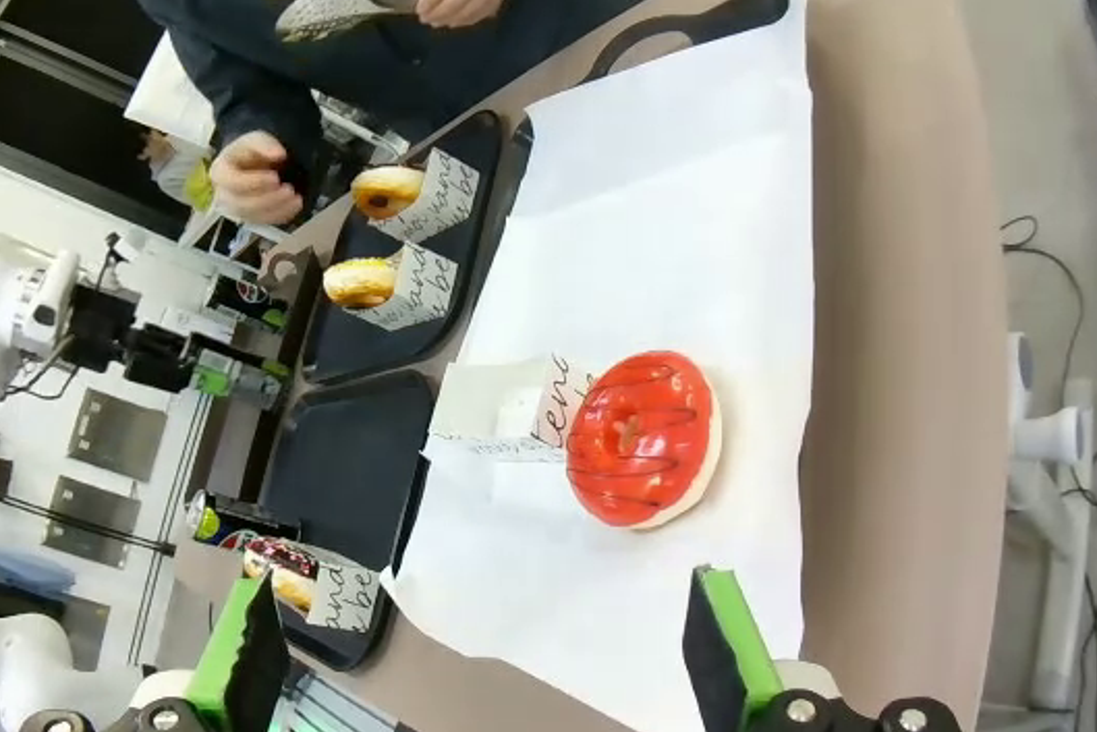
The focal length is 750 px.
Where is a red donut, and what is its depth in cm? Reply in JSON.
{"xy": [648, 430], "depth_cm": 36.2}
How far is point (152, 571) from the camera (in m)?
4.150
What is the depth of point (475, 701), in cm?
45.0
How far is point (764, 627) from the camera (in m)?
0.280
